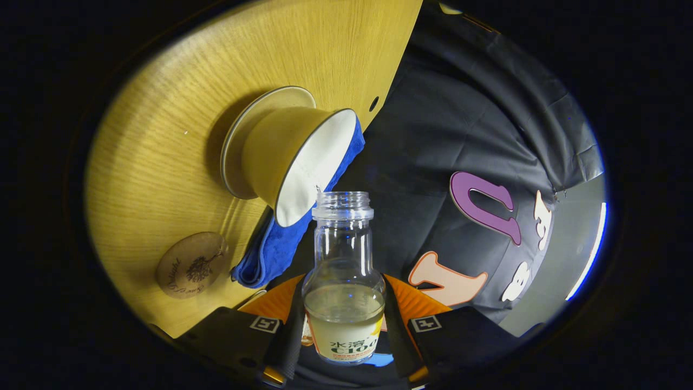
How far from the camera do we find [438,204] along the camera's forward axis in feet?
1.611

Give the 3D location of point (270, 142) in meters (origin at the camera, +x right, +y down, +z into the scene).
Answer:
(-0.040, -0.034, 0.080)

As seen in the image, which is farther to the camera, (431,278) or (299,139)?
(431,278)

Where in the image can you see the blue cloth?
[270,249]

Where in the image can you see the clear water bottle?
(343,260)

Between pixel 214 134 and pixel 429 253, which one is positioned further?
pixel 429 253

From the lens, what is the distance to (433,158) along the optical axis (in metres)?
0.507

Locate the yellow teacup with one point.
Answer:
(303, 157)

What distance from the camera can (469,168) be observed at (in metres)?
0.505

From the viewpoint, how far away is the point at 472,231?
46.8 cm

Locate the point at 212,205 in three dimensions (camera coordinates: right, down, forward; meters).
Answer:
(-0.110, 0.006, 0.110)

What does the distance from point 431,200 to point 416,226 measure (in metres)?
0.104

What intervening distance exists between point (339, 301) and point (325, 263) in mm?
30

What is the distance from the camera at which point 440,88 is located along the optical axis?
0.416 m

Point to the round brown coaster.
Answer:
(190, 265)

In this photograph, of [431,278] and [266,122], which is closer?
[266,122]

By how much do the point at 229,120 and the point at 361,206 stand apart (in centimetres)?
10.9

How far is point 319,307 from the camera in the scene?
91 mm

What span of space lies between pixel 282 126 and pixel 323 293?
114 mm

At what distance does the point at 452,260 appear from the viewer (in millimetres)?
450

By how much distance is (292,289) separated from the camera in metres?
0.107
